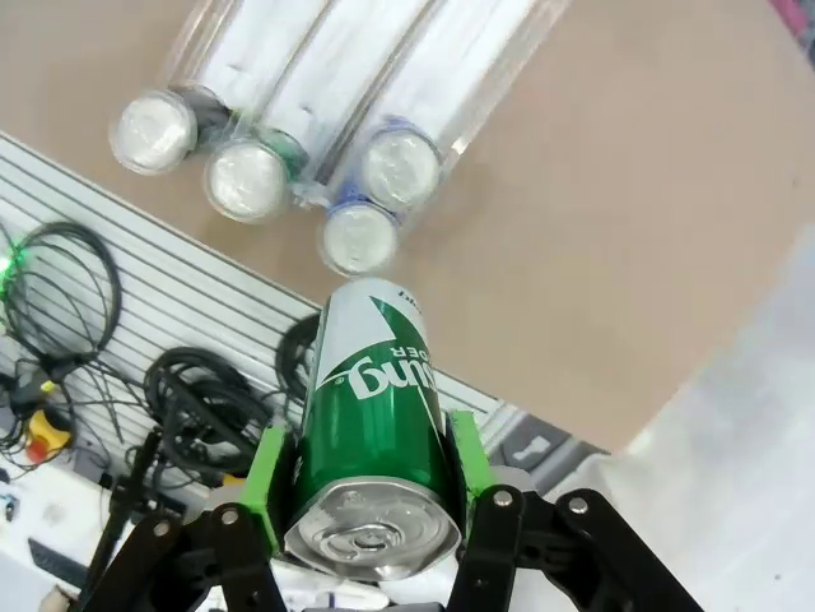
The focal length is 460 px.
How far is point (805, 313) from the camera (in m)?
1.214
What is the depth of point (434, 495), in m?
0.113
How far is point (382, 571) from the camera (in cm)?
12.5
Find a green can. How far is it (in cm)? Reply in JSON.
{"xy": [372, 472], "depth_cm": 11.0}
